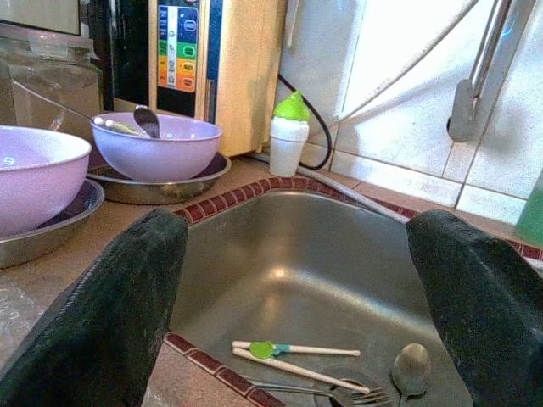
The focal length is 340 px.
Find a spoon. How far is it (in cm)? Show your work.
Location: (411, 370)
Edge pixels: (390, 371), (430, 371)
Apparent size = 430 - 390 = 40 px
Actual size ≈ 4.7 cm
Depth = focal length · actual size / apparent size = 340 · 4.7 / 40 = 40.0 cm
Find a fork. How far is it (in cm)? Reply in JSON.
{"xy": [339, 393], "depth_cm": 35.4}
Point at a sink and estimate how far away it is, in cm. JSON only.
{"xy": [297, 264], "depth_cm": 49.0}
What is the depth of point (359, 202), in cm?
45.0
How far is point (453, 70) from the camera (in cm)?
43.3
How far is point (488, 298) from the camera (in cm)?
6.7
